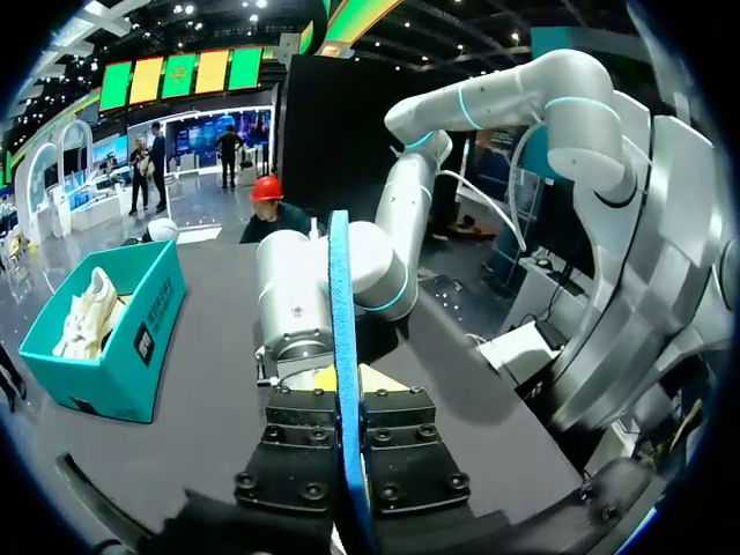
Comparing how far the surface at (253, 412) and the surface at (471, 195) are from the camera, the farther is the surface at (471, 195).
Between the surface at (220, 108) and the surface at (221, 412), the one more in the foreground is the surface at (221, 412).
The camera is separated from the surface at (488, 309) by 1.9 m.
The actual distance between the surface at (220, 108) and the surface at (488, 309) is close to 6.9 m.
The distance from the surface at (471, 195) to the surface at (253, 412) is 5.8 m.
